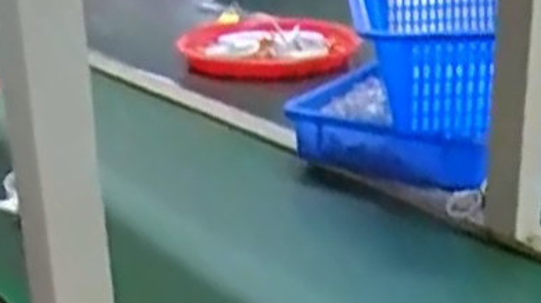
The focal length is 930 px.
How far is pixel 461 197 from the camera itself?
89.8 centimetres

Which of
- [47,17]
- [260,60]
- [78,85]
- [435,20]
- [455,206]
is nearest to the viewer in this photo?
[47,17]

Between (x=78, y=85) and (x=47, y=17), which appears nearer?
(x=47, y=17)

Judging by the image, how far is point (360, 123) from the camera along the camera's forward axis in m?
0.997

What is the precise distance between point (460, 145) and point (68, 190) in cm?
48.6

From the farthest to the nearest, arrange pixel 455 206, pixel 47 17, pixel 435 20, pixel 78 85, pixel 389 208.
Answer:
pixel 435 20, pixel 389 208, pixel 455 206, pixel 78 85, pixel 47 17

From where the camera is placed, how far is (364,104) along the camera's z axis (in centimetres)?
103.8

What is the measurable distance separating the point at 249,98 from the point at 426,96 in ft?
1.765

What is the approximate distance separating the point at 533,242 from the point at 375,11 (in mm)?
404

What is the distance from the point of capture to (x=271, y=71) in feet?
4.436

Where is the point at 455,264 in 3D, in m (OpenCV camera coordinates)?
(0.183, 0.112, 0.905)

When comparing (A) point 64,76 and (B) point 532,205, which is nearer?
(A) point 64,76

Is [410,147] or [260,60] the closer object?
[410,147]

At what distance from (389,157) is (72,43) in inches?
20.66

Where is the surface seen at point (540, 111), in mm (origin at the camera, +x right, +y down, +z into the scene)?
(236, -35, 807)

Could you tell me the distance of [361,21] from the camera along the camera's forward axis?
3.041 ft

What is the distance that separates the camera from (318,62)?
1356mm

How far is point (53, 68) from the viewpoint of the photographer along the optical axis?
0.482 meters

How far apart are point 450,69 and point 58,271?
1.490 feet

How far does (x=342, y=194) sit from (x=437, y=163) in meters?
0.139

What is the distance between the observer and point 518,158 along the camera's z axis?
31.78 inches

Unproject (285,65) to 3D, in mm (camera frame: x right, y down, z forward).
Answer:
(22, -125, 1358)

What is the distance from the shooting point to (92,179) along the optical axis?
1.738 ft
